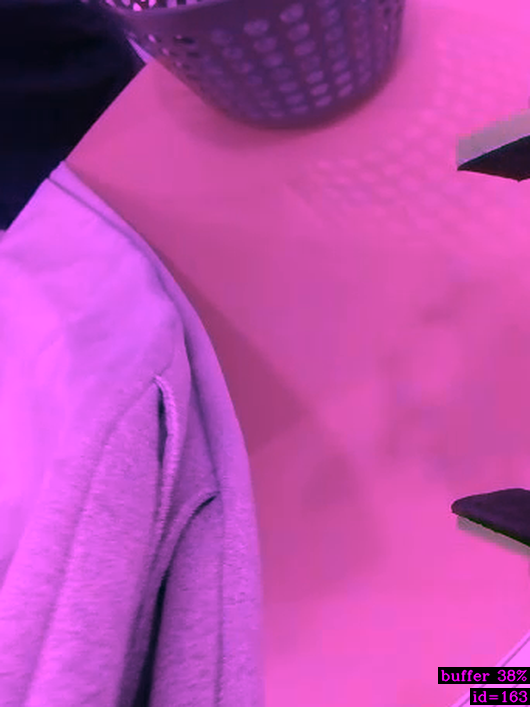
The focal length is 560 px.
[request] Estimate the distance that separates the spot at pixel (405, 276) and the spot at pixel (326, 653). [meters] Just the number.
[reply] 0.297
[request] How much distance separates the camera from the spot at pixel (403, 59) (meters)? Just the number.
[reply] 0.428
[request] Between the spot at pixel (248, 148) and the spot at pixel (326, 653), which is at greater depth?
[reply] spot at pixel (248, 148)
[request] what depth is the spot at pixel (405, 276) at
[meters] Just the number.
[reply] 0.407
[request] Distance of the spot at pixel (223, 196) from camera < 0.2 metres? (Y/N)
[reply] N
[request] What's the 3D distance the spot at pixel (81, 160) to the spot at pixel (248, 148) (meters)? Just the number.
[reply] 0.171
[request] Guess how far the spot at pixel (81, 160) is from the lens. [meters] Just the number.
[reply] 0.500
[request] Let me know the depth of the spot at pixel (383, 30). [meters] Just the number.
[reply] 0.339
